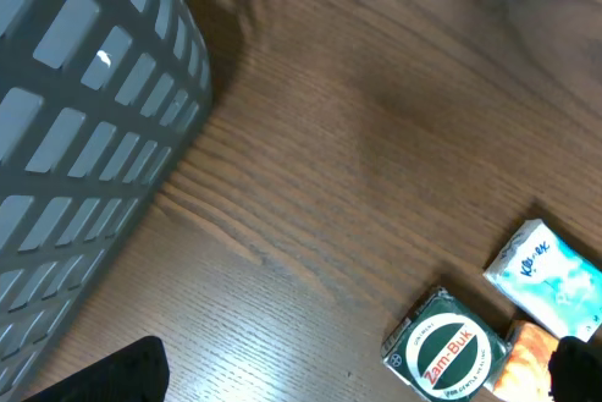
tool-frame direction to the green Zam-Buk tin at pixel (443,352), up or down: down
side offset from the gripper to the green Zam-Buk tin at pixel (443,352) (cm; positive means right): +5.8
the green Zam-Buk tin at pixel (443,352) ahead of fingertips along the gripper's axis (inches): 4.9
